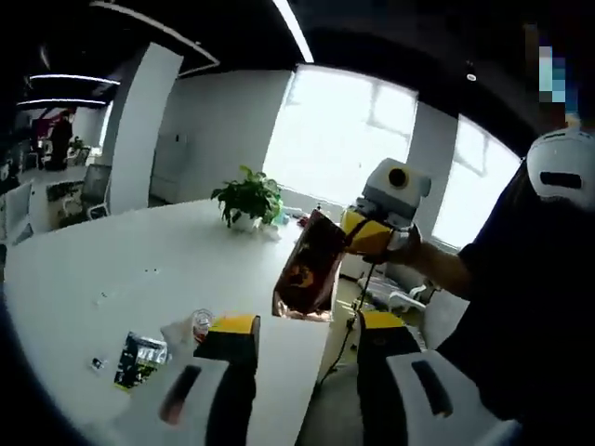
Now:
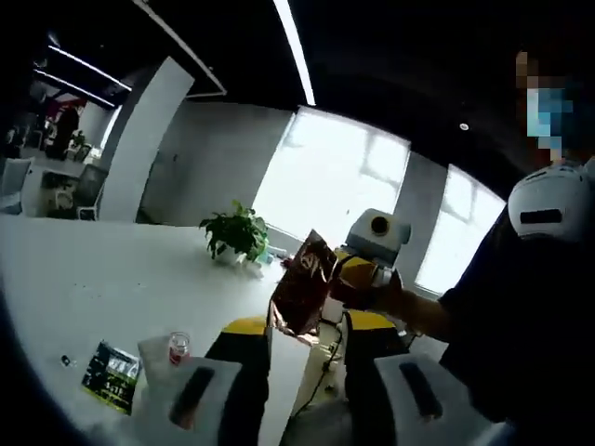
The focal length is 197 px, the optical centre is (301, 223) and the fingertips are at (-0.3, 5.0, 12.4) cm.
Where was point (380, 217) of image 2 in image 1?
[398, 169]
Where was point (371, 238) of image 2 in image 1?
[389, 191]
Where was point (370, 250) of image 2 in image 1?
[388, 204]
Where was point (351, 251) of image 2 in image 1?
[368, 206]
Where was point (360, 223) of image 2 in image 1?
[377, 175]
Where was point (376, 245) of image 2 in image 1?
[394, 199]
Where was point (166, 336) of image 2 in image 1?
[189, 317]
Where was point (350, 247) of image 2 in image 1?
[367, 200]
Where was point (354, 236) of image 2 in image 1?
[372, 188]
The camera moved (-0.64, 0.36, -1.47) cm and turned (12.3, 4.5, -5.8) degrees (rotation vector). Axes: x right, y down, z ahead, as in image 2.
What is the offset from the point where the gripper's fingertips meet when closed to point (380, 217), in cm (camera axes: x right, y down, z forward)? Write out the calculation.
In image 1: (398, 169)
Lens distortion: too large to triangulate
Depth by eye ~ 25.7 cm
Right of the camera ~ 11.0 cm
Down from the camera ~ -0.8 cm
From the fingertips = (right, down, depth) - fingertips = (11.0, -0.8, 25.7) - (-0.3, 5.0, 12.4) = (11.3, -5.8, 13.3) cm
Between the fingers? no
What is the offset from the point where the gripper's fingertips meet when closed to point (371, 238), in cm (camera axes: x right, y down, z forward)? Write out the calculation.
In image 1: (389, 191)
Lens distortion: small
Without the rotation = (389, 191) rotated by (-12.3, -4.5, 5.8) degrees = (371, 242)
Disparity in y = 242 - 238 = 4 px, too small to triangulate
Depth by eye ~ 24.4 cm
Right of the camera ~ 9.1 cm
Down from the camera ~ 1.9 cm
From the fingertips = (right, down, depth) - fingertips = (9.1, 1.9, 24.4) - (-0.3, 5.0, 12.4) = (9.4, -3.1, 12.0) cm
Between the fingers? no
